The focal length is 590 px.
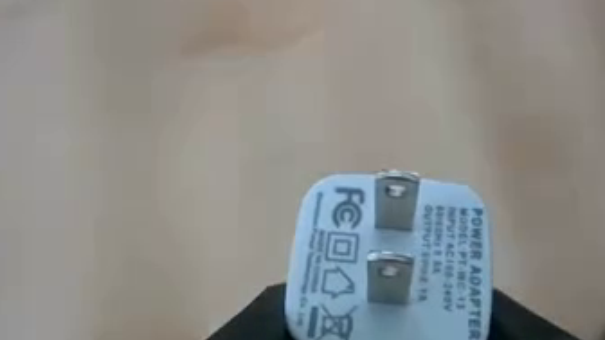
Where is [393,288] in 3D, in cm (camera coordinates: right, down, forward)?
(1.3, 1.7, 8.3)

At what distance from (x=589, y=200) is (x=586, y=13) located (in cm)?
7.0

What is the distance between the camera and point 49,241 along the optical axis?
0.598 feet

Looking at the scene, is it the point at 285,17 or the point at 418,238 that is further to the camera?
the point at 285,17

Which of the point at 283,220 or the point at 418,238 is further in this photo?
the point at 283,220

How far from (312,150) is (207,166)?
3.4cm

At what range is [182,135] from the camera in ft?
0.635

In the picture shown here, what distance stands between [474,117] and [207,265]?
0.321ft

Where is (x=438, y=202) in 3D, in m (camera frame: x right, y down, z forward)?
(0.023, 0.005, 0.095)

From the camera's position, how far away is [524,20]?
0.670ft

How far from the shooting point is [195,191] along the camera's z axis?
0.186m

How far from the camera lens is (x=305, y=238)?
0.302ft

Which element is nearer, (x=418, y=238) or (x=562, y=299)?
(x=418, y=238)

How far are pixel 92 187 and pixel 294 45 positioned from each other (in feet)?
0.268

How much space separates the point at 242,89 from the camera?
0.654ft

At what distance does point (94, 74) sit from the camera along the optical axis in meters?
0.204

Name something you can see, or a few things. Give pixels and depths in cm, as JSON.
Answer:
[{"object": "plug adapter", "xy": [391, 286], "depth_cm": 8.2}]

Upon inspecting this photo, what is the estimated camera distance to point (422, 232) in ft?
0.301
